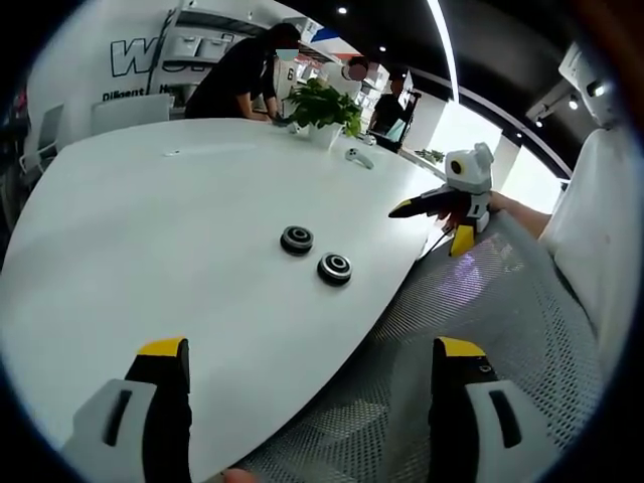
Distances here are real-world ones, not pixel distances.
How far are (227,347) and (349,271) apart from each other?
0.16 meters

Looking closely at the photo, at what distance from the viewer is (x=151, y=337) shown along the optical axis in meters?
0.13

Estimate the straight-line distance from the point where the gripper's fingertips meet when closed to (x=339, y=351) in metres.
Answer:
0.08

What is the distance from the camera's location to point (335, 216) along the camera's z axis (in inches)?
15.37

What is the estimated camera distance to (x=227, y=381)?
5.15 inches

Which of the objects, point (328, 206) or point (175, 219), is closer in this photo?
point (175, 219)

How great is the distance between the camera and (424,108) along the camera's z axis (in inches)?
163.94

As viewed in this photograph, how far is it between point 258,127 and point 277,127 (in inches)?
6.25

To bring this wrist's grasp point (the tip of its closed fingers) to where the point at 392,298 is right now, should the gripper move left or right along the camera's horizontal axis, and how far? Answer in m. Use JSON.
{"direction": "right", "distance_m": 0.101}

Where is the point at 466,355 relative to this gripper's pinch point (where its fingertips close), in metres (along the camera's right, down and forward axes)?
(0.066, -0.007, -0.044)

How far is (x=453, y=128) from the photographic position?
3935 mm

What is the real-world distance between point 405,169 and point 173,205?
4.211 feet

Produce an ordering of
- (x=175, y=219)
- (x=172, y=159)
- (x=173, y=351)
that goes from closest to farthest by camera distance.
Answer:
(x=173, y=351)
(x=175, y=219)
(x=172, y=159)

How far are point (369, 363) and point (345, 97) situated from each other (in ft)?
3.17

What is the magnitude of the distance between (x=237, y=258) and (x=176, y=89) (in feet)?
8.71

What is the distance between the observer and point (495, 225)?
0.25 m

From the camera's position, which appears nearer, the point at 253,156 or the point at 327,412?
the point at 327,412

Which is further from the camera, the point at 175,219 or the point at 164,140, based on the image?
the point at 164,140

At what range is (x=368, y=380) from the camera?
167mm

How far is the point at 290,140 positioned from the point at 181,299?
0.83 m

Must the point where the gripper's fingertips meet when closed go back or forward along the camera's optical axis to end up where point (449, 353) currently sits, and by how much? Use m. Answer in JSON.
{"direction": "back", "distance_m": 0.039}

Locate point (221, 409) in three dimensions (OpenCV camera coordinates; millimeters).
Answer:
(-71, 121, 111)

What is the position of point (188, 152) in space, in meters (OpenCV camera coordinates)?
(-0.341, -0.247, 0.448)

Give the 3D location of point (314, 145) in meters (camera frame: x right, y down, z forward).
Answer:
(-0.014, -0.448, 0.875)

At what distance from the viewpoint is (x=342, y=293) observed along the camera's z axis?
24.7 centimetres

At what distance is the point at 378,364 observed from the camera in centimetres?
18.5

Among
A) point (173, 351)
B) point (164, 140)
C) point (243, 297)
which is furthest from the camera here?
point (164, 140)
